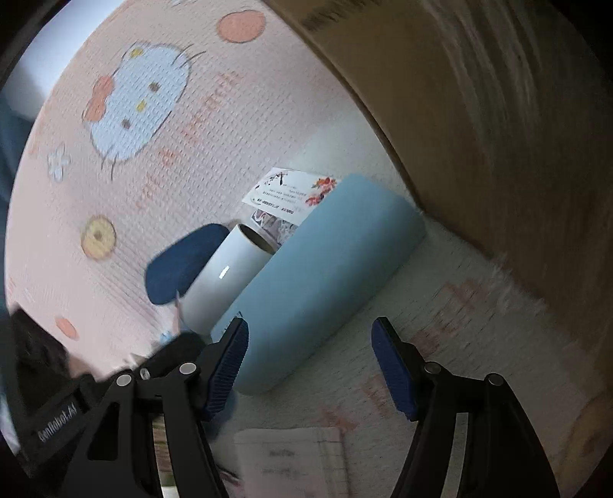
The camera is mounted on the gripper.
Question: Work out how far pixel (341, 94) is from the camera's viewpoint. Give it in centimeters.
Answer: around 22.8 cm

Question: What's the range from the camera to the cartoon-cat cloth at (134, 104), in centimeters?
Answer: around 18.4 cm

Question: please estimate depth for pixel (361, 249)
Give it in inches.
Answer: around 4.7 in

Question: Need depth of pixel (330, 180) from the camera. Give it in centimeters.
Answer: around 19.6 cm

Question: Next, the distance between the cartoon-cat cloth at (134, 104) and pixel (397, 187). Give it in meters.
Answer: around 0.312 m

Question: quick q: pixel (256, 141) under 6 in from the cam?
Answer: no

